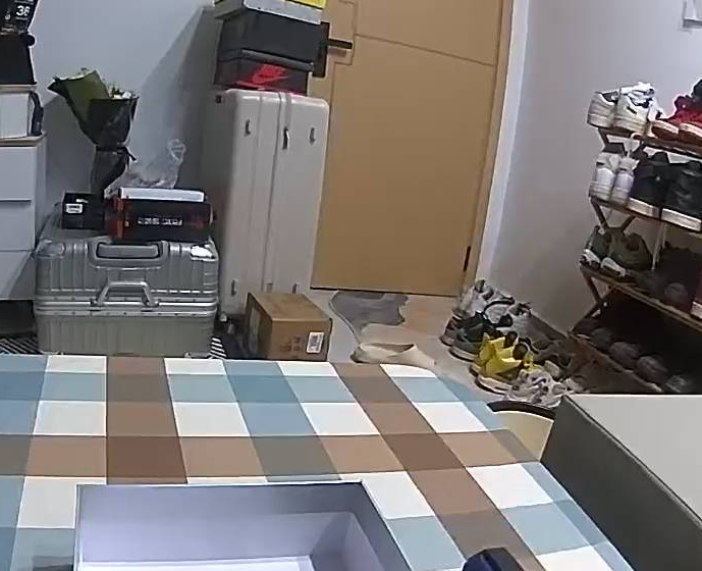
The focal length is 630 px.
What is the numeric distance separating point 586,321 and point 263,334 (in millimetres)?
988

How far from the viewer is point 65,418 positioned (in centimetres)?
50.8

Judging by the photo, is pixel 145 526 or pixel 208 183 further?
pixel 208 183

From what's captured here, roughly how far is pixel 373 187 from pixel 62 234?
1293 mm

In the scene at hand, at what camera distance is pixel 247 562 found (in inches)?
14.93

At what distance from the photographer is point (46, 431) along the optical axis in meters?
0.48

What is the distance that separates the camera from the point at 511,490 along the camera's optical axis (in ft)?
1.75

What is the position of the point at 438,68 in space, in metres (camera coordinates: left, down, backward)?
(-0.383, -0.864, -2.412)

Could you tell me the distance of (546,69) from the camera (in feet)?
7.82

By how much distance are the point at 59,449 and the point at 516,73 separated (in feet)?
8.22

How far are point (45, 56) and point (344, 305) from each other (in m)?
1.41

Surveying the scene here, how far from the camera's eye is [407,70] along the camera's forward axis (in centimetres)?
236.9

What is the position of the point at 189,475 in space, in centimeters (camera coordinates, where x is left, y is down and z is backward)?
(12.5, 14.9, -46.4)

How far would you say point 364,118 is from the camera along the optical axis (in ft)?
7.77

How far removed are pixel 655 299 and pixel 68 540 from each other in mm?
1573

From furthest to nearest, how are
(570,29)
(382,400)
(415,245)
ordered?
(415,245)
(570,29)
(382,400)

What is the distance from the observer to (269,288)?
6.132 feet

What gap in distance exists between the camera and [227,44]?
6.246ft

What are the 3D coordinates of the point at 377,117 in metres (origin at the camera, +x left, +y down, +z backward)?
(-0.123, -0.647, -2.387)

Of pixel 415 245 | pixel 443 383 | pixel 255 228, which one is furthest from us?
pixel 415 245

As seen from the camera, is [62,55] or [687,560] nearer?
[687,560]

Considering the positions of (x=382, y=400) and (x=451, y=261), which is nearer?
(x=382, y=400)

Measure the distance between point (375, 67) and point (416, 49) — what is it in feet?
0.63
